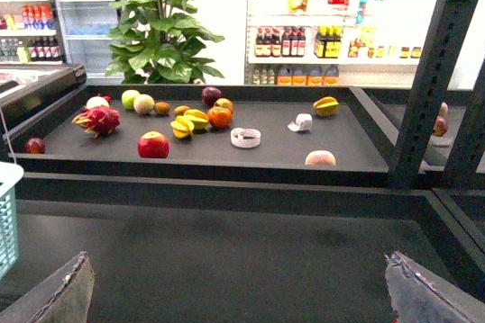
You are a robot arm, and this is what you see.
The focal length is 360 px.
Q: What camera-frame translation would place the red apple at 152,144 exactly where the red fruit at 100,120 is (left/right, up/down, forward/back)?
(a) left 8 inches, then up 4 inches, then forward 6 inches
(b) right 8 inches, then down 4 inches, then forward 6 inches
(c) right 8 inches, then up 4 inches, then forward 6 inches
(d) left 8 inches, then down 4 inches, then forward 6 inches
A: a
Q: With the gripper camera view in mind, would the red fruit at 100,120 be wider than 3.4 inches?
(a) Yes
(b) No
A: a
